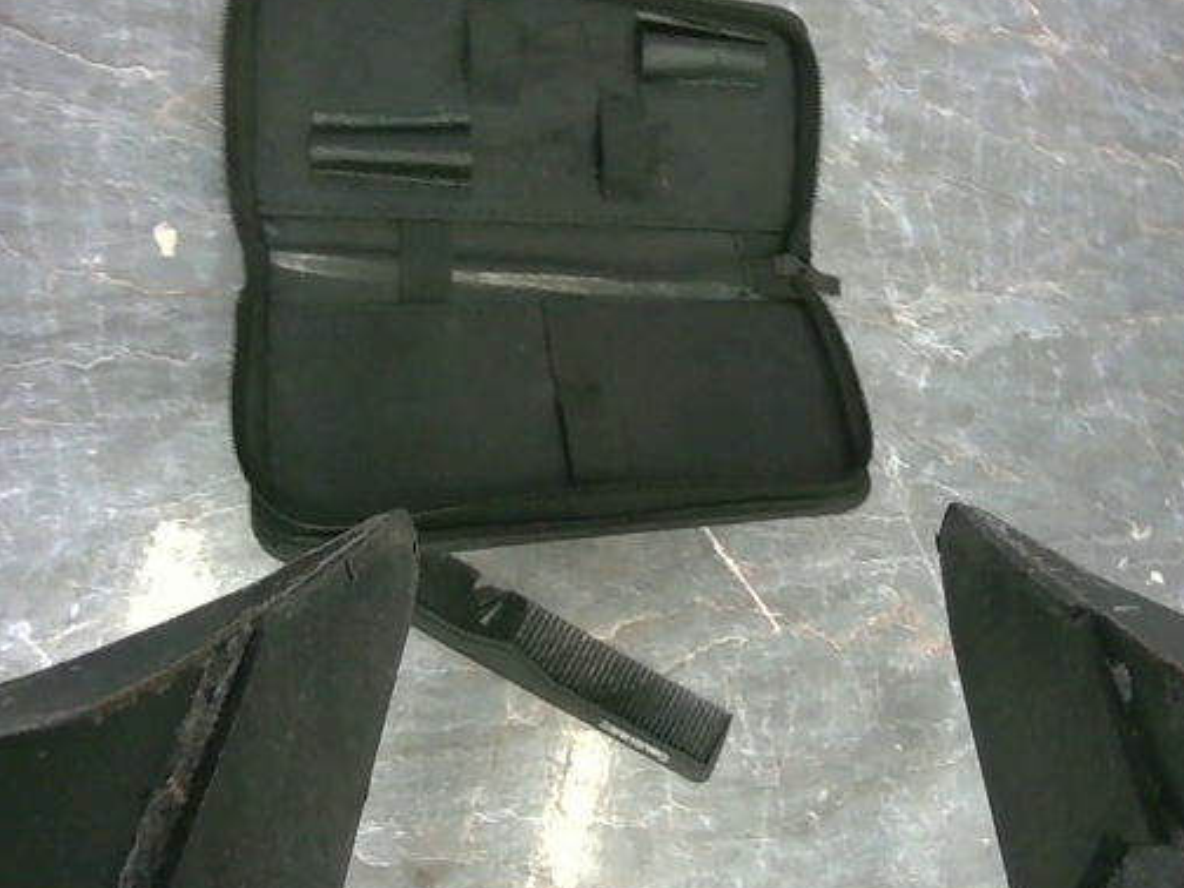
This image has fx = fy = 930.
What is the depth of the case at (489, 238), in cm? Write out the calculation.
Real size: about 21.4 cm
Edge pixels: (245, 249), (808, 224)
Size in the image = sqrt((808 - 245)^2 + (249 - 224)^2) = 564 px
Depth = focal length * real size / size in the image = 930 * 21.4 / 564 = 35.3 cm
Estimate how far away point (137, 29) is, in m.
0.307
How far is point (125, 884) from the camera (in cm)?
7.3
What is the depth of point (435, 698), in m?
0.321
